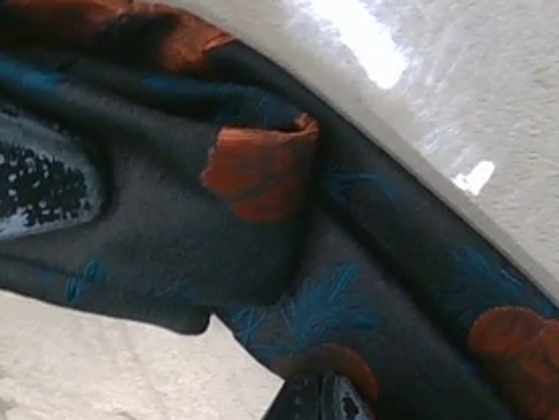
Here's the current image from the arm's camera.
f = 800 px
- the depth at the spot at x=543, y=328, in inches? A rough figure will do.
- 5 inches
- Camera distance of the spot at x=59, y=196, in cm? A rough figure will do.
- 12 centimeters
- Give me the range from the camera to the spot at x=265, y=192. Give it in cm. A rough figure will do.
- 12 centimeters
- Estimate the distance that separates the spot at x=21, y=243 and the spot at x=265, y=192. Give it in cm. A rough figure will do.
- 4 centimeters
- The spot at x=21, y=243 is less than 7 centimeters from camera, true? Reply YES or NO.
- NO
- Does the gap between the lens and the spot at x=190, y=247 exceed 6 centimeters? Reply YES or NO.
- YES
